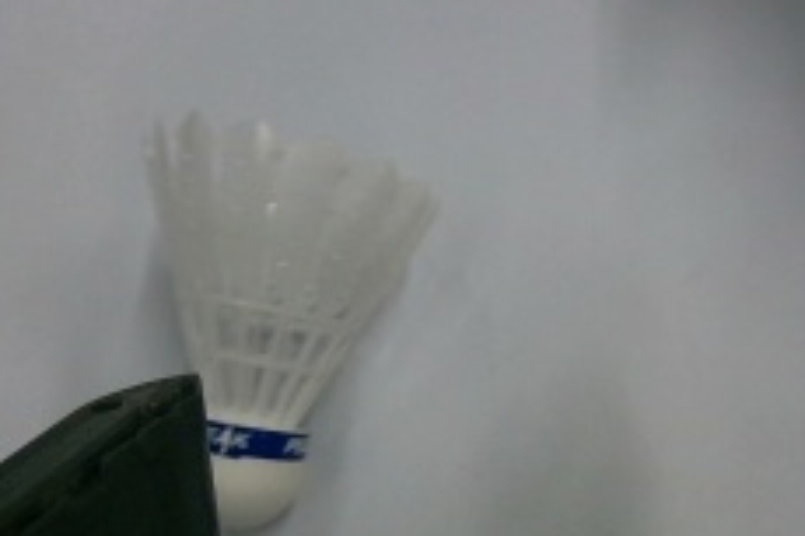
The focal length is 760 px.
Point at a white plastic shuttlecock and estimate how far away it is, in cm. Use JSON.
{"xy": [295, 222], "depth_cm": 14.4}
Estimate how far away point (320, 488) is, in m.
0.17
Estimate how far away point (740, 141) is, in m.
0.21
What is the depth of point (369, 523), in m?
0.17
